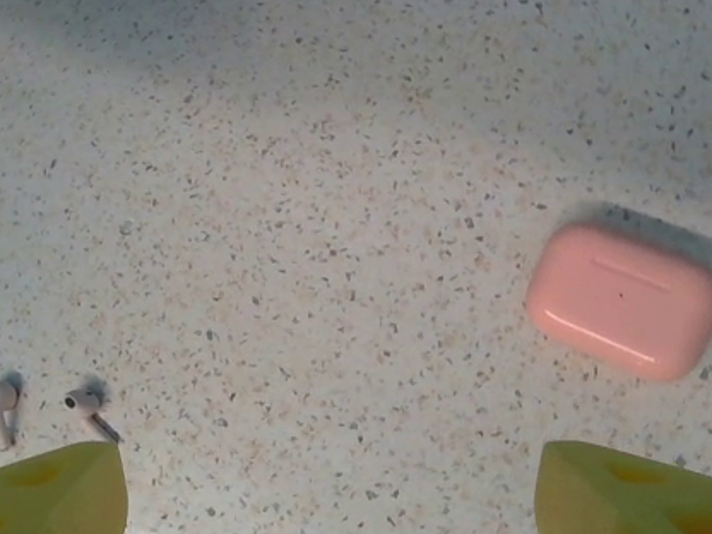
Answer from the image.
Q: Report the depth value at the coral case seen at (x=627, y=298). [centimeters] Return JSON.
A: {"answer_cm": 23.1}
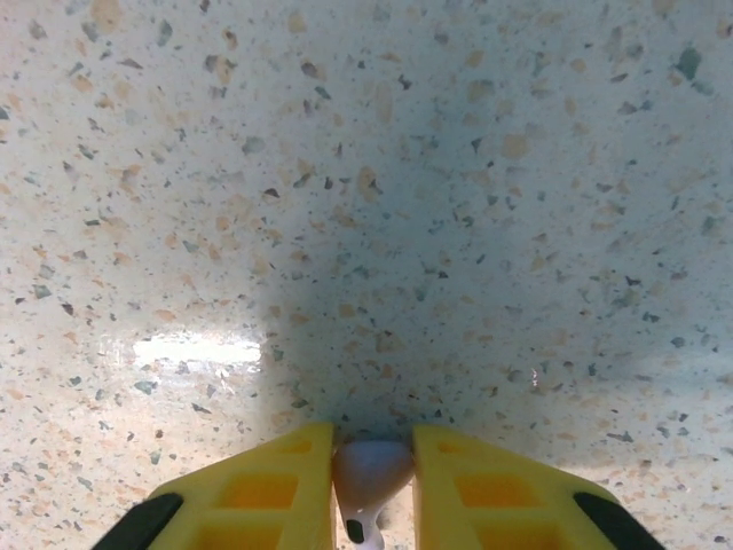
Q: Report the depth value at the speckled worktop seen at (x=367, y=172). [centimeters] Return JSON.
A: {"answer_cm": 7.4}
